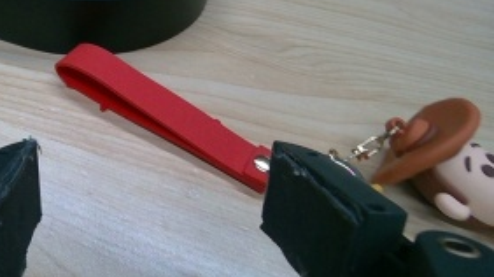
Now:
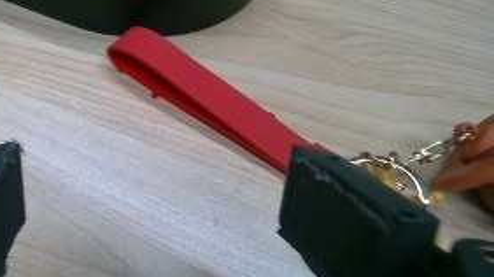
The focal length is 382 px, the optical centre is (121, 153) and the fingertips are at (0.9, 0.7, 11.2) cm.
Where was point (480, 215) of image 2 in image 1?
[417, 205]
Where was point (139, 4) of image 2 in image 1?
[86, 23]
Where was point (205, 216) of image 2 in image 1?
[154, 222]
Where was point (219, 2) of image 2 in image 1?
[166, 19]
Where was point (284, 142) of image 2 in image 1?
[231, 147]
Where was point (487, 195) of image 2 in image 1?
[421, 184]
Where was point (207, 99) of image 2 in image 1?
[156, 109]
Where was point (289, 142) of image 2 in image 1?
[235, 146]
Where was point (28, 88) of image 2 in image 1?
out of view
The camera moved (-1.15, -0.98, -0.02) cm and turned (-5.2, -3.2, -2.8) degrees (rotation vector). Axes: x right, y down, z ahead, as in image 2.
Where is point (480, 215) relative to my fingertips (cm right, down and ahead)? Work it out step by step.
Match in image 1: (417, 205)
Lens distortion: small
With the camera's turn undone = (417, 205) rotated by (5.2, 3.2, 2.8) degrees = (447, 187)
Shift in x = 447 - 480 = -33 px
Pixels from centre = 447 - 121 = 326 px
Depth = (focal length × move right - pixels from centre × move ahead) / shift = (382 × (-1.15) - 326 × (-0.02)) / (-33) = (-439.3 - (-6.52)) / (-33) = -432.78 / (-33) = 13.1 cm
Right of the camera = (x - centre x) × depth / focal length = (480 - 121) × 13.1 / 382 = 12.3 cm
Down from the camera = (y - centre y) × depth / focal length = (215 - 153) × 13.1 / 382 = 2.1 cm
From the fingertips = (right, down, depth) - fingertips = (12.3, 2.1, 13.1) - (0.9, 0.7, 11.2) = (11.4, 1.4, 1.9) cm
Between the fingers? no
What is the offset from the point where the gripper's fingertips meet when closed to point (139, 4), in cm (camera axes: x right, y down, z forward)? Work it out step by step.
Match in image 1: (86, 23)
Lens distortion: small
With the camera's turn undone = (86, 23) rotated by (5.2, 3.2, 2.8) degrees = (114, -18)
Shift in x = 114 - 139 = -25 px
Pixels from centre = 114 - 121 = -7 px
Depth = (focal length × move right - pixels from centre × move ahead) / shift = (382 × (-1.15) - (-7) × (-0.02)) / (-25) = (-439.3 - 0.14) / (-25) = -439.44 / (-25) = 17.6 cm
Right of the camera = (x - centre x) × depth / focal length = (139 - 121) × 17.6 / 382 = 0.8 cm
Down from the camera = (y - centre y) × depth / focal length = (4 - 153) × 17.6 / 382 = -6.9 cm
From the fingertips = (right, down, depth) - fingertips = (0.8, -6.9, 17.6) - (0.9, 0.7, 11.2) = (-0.1, -7.6, 6.4) cm
Between the fingers? no
